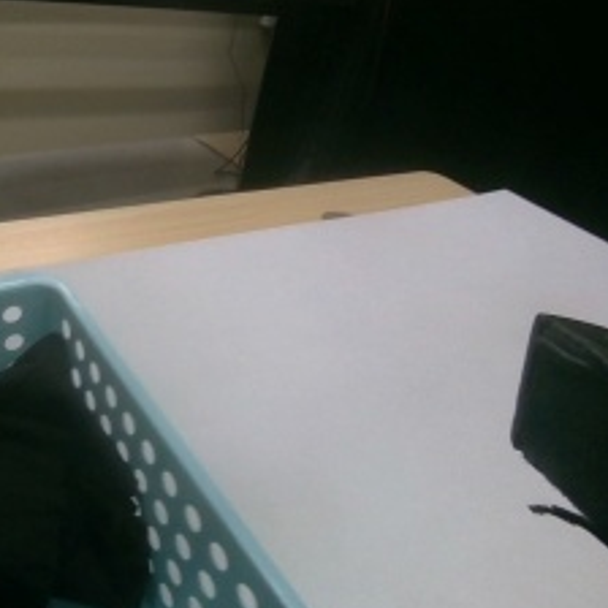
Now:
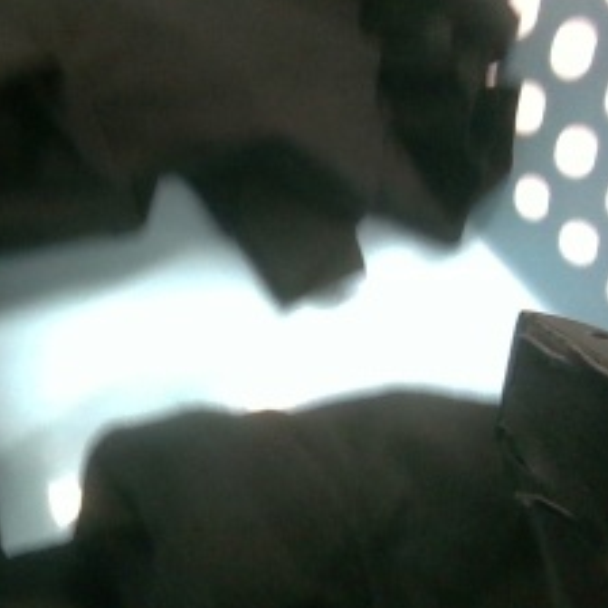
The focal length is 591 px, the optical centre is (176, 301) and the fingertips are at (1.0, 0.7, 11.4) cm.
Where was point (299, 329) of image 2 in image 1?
out of view
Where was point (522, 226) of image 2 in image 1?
out of view
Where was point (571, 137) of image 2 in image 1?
[171, 565]
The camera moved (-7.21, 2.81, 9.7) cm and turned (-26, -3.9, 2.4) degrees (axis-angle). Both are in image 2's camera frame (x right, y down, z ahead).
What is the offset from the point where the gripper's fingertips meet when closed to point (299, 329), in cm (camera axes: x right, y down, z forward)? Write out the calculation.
In image 1: out of view, so can't triangulate
Depth: about 14.7 cm
Right of the camera = (x - centre x) * depth / focal length = (299 - 176) * 14.7 / 591 = 3.1 cm
Down from the camera = (y - centre y) * depth / focal length = (329 - 301) * 14.7 / 591 = 0.7 cm
Offset = (right, down, depth) - fingertips = (3.1, 0.7, 14.7) - (1.0, 0.7, 11.4) = (2.1, 0.0, 3.3) cm
Is that point where the fingertips would close? no
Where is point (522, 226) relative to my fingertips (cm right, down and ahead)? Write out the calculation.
In image 1: out of view, so can't triangulate
Depth: about 14.7 cm
Right of the camera = (x - centre x) * depth / focal length = (522 - 176) * 14.7 / 591 = 8.6 cm
Down from the camera = (y - centre y) * depth / focal length = (226 - 301) * 14.7 / 591 = -1.9 cm
Offset = (right, down, depth) - fingertips = (8.6, -1.9, 14.7) - (1.0, 0.7, 11.4) = (7.6, -2.6, 3.3) cm
Is that point where the fingertips would close? no
